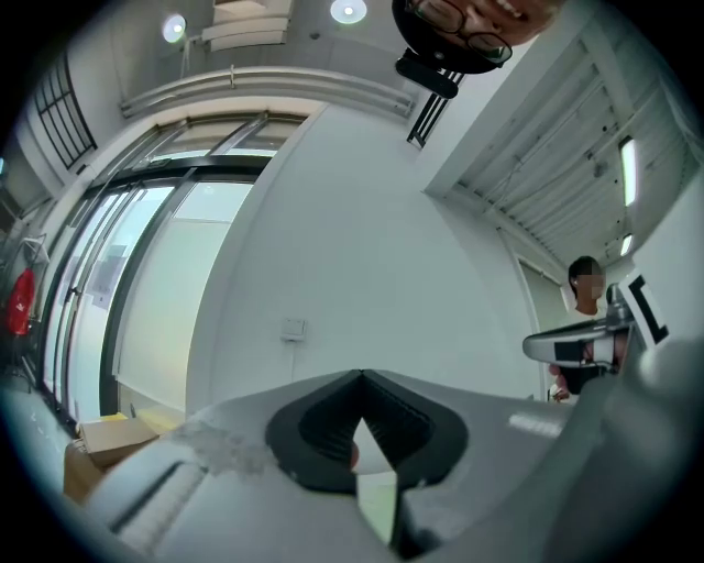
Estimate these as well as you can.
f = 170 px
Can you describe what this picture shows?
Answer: A fisheye view past a gripper's dark jaws shows a bright room with pale walls, large framed windows, ceiling lights and people nearby.
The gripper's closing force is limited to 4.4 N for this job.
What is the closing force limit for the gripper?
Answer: 4.4 N
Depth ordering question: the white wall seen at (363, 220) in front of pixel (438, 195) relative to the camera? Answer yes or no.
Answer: yes
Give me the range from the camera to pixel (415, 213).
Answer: 104.3 cm
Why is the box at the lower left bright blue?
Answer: It isn't blue; it's brown.
